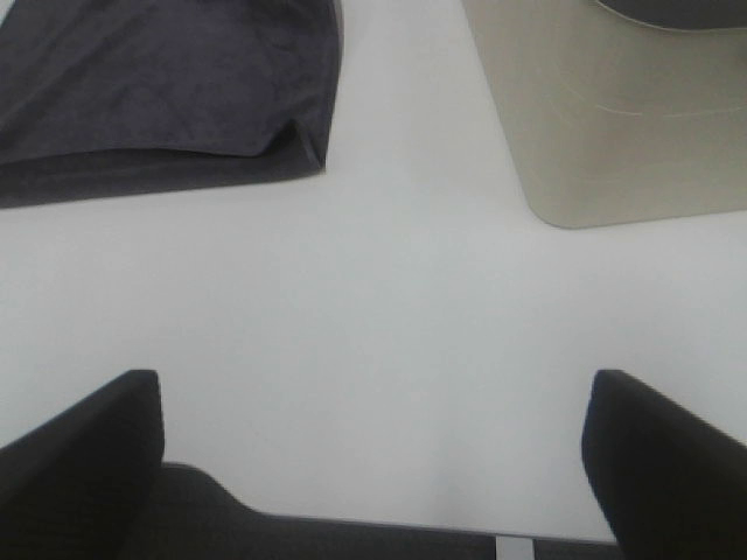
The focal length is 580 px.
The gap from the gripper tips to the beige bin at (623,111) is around 27 centimetres.
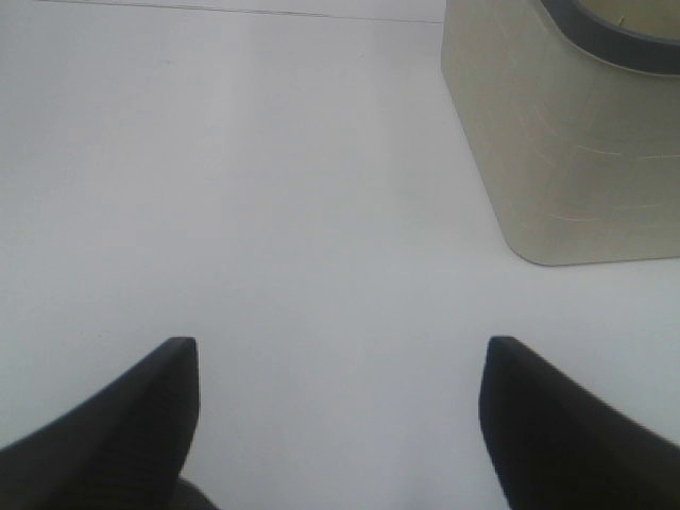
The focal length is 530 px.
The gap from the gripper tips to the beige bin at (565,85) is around 26 centimetres.
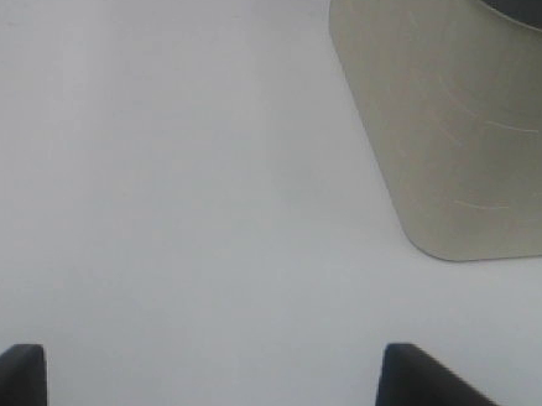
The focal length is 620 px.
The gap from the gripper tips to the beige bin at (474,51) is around 26 centimetres.
